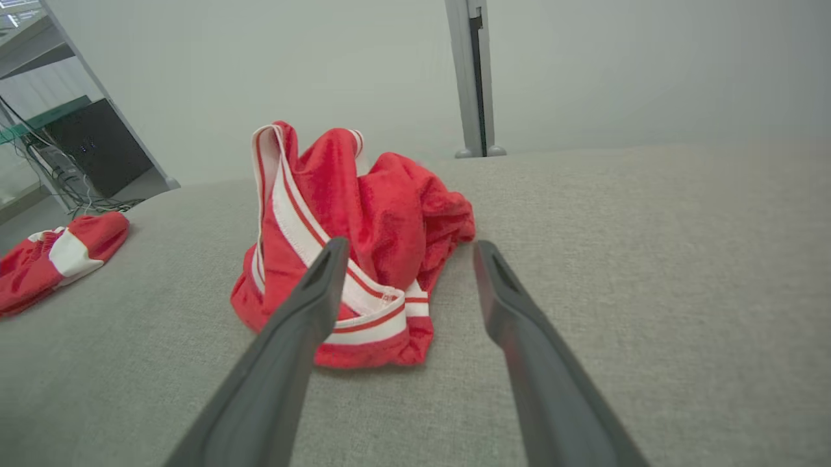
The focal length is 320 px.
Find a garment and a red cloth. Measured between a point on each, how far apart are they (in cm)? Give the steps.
Garment: pixel (391, 208), depth ≈ 18.9 cm
Red cloth: pixel (62, 253), depth ≈ 37.5 cm
Offset across the image ≈ 42.8 cm
Depth offset = 37.5 − 18.9 = 18.6 cm
Straight-line distance = √(offset across the image² + depth offset²) = √(42.8² + 18.6²) = 46.7 cm
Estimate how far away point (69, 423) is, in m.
0.22
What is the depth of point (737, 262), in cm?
20.4
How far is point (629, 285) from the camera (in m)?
0.21
